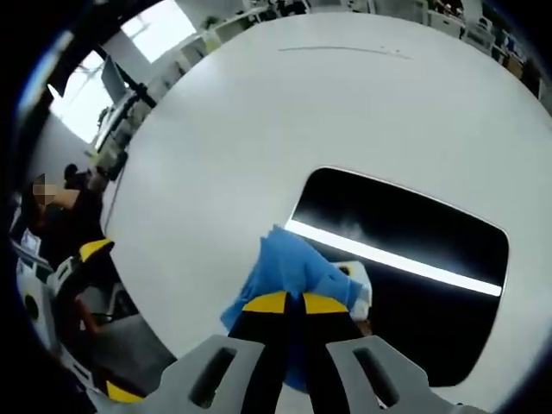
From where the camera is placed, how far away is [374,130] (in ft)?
0.52

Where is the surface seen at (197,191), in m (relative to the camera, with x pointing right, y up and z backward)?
(-0.108, 0.024, -0.202)

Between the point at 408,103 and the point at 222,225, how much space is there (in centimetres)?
26.0

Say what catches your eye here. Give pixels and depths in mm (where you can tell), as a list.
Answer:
- seated person [60,207]
- crumpled blue cleaning cloth [289,272]: 114 mm
- round white table [250,128]: 210 mm
- dark rectangular mirror [405,259]

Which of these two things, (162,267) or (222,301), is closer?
(222,301)

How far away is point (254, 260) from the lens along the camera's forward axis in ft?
0.50

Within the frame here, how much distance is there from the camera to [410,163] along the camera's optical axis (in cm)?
13.8

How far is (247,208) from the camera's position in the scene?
0.17m

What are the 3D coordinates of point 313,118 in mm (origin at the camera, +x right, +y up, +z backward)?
(31, 105, -187)

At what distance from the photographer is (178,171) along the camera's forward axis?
23.0 cm

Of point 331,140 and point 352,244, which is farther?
point 331,140

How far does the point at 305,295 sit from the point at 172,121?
426 millimetres

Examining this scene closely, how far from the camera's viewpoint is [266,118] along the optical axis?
20.9cm

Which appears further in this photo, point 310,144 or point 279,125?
point 279,125

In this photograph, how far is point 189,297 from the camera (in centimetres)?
15.8

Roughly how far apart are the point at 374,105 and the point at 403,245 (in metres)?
0.16

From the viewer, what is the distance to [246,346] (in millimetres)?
56

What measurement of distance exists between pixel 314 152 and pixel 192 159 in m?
0.17
